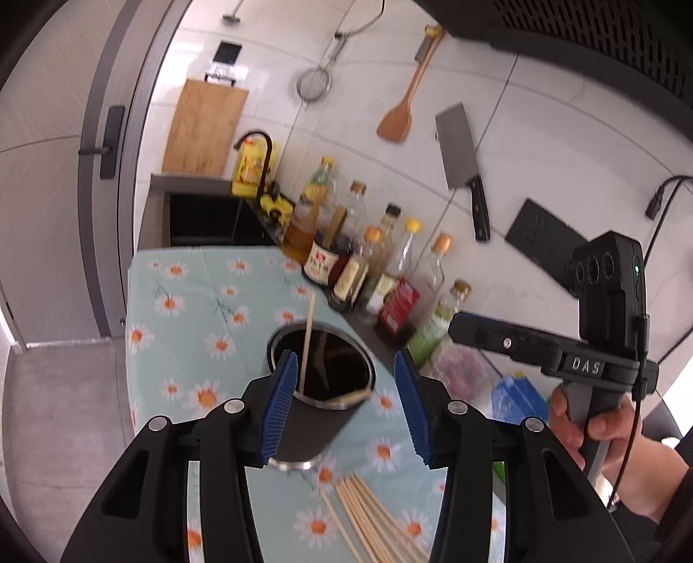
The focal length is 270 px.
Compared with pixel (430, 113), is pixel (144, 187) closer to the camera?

No

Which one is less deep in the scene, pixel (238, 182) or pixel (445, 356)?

Pixel (445, 356)

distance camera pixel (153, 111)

23.2 inches

